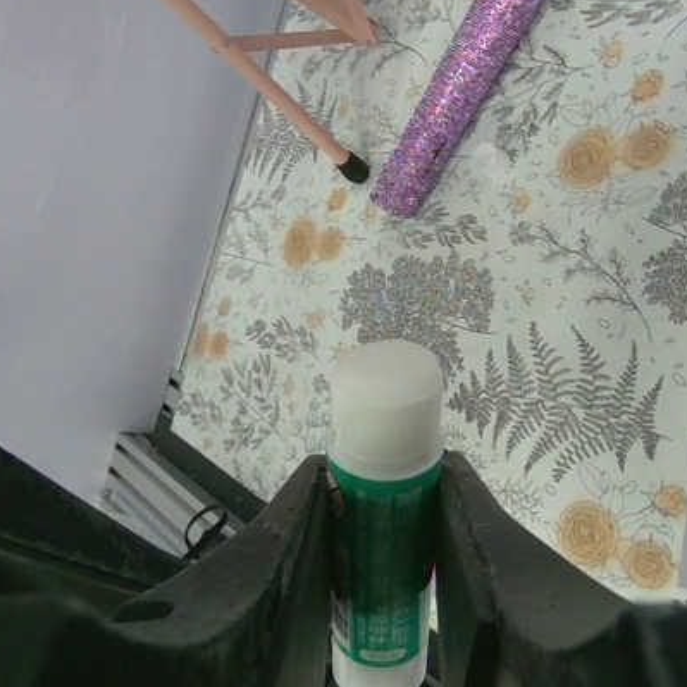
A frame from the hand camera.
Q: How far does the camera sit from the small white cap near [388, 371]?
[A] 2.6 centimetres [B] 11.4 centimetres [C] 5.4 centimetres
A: [B]
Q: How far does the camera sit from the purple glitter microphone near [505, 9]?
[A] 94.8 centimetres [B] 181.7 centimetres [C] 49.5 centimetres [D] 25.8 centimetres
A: [C]
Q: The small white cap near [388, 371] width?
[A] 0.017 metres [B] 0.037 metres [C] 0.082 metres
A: [A]
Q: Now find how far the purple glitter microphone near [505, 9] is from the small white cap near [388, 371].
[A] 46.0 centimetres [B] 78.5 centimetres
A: [A]
